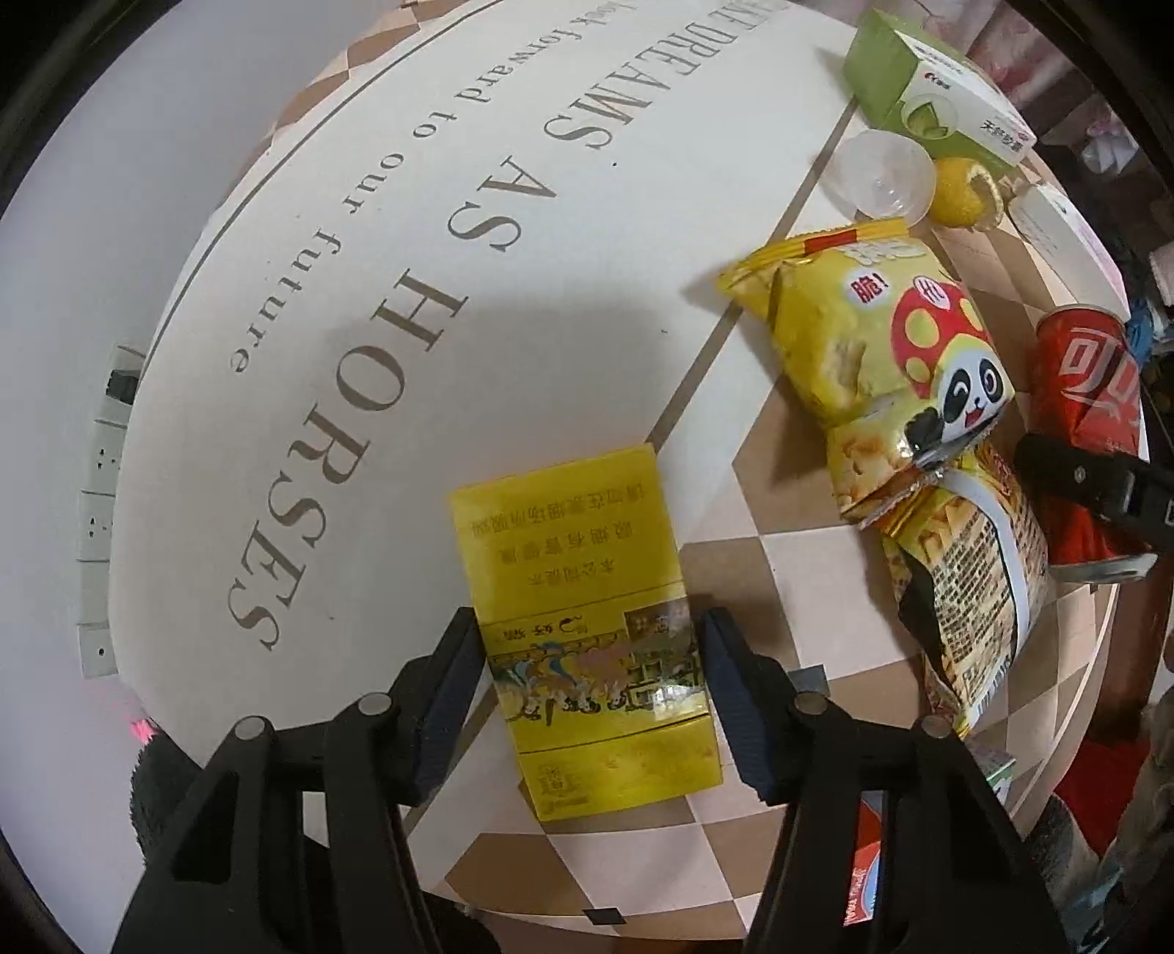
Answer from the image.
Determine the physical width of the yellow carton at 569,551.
4.8 centimeters
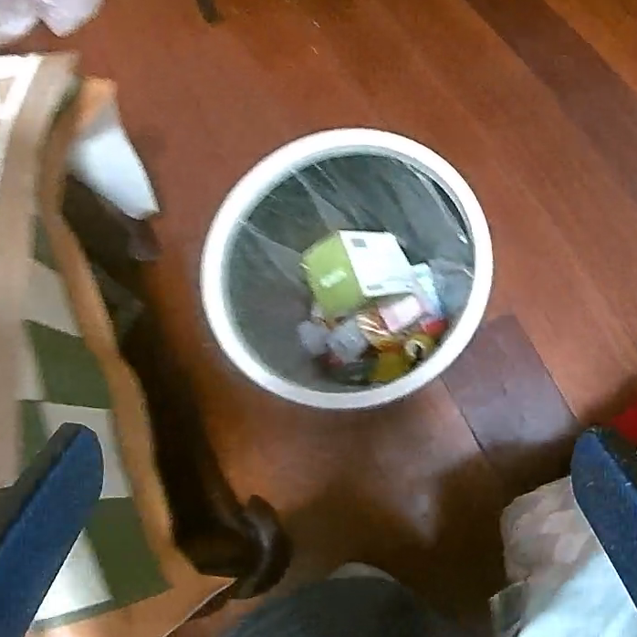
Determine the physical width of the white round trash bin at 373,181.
25.1 centimeters
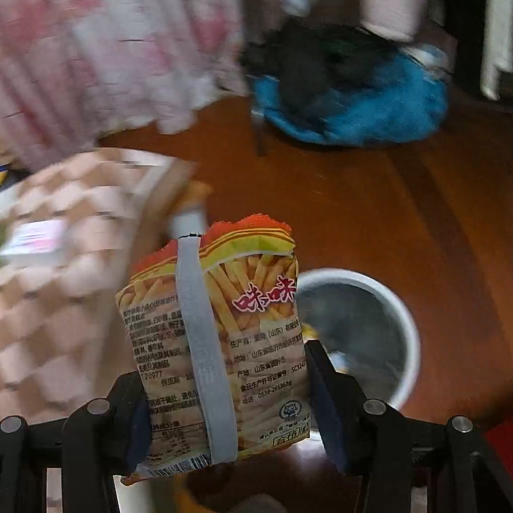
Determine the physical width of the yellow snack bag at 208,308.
5.3 centimeters
